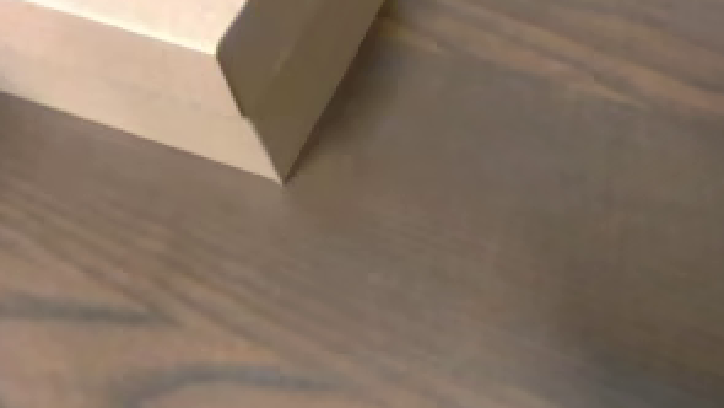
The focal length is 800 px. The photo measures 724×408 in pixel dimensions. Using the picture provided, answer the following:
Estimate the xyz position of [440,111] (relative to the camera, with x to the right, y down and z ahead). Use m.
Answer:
(0.040, -0.045, 0.394)

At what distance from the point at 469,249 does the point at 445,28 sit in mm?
129

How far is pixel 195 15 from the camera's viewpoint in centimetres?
30.8

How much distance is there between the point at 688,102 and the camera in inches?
14.72

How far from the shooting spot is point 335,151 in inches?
15.50

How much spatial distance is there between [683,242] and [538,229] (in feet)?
0.21

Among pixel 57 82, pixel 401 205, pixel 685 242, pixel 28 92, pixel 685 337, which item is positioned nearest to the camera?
pixel 685 337

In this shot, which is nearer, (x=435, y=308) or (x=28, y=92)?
(x=435, y=308)

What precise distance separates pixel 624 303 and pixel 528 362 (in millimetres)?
49

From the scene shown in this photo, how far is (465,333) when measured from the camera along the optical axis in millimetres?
337

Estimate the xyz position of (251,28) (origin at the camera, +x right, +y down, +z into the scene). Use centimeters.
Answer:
(-4.2, -6.7, 31.5)

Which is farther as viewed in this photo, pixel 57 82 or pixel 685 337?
pixel 57 82

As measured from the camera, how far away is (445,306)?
0.34 meters

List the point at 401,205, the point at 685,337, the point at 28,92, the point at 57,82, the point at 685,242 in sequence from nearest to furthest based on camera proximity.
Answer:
the point at 685,337 < the point at 685,242 < the point at 401,205 < the point at 57,82 < the point at 28,92

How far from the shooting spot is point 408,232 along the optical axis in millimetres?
365

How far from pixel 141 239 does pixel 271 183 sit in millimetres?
67

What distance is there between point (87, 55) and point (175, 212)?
8.4 centimetres

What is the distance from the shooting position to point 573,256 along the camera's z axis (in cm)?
34.6

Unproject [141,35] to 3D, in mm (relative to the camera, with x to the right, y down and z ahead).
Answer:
(-82, -63, 312)

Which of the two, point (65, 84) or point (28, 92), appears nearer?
point (65, 84)

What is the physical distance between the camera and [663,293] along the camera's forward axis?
0.33m

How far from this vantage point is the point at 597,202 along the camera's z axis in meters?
0.36

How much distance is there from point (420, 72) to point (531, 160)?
0.252 ft
